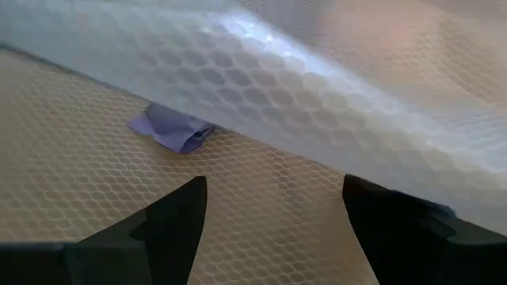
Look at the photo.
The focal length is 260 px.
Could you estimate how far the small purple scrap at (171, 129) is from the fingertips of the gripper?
I'd put it at 74 mm.
